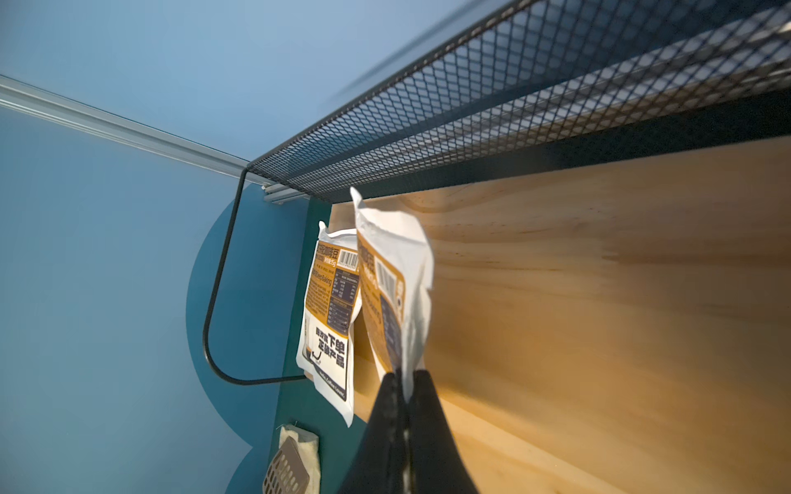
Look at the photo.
Which side of the fingers is the bag at (325, 350) on, and how far over? Use centimetres.
=> 5.1 cm left
Would moving the gripper 20 cm in its pointing direction leave it still before the bag at (325, 350)?
=> no
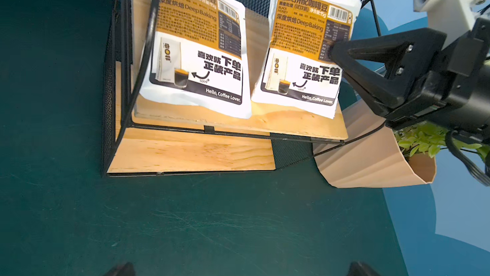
Which side of the fingers is the tan flower pot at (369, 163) on, and how far over? Use centimetres.
=> 23.2 cm right
Would moving the gripper 40 cm in its pointing direction leave it still before the tan flower pot?
=> no
